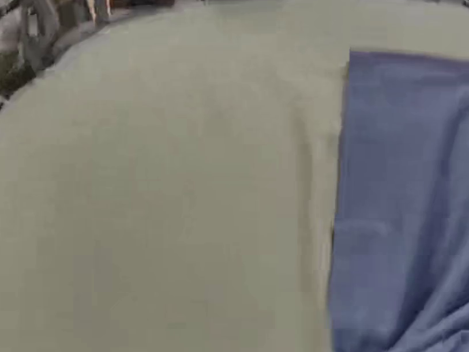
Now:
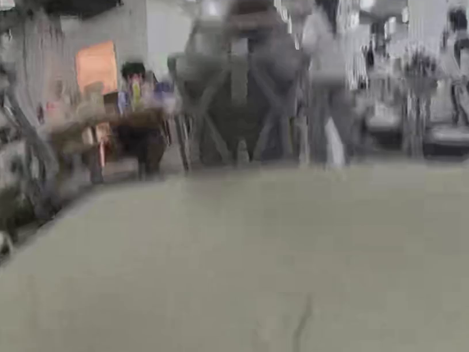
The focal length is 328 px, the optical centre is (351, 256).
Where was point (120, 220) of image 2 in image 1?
[132, 43]
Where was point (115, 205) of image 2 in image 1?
[125, 35]
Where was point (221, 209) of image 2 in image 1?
[255, 22]
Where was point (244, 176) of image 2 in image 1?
[278, 0]
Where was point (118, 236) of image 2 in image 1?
[130, 55]
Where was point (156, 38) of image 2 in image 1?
out of view
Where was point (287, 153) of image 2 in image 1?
out of view
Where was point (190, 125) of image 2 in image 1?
out of view
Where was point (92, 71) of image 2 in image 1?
out of view
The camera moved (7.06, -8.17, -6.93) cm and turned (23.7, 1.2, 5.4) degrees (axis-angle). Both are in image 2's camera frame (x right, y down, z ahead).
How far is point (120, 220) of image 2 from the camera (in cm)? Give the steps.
Match in image 1: (132, 43)
Lens distortion: too large to triangulate
Estimated depth: about 69.8 cm
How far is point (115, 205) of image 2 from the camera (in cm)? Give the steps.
Match in image 1: (125, 35)
Lens distortion: too large to triangulate
Estimated depth: about 80.7 cm
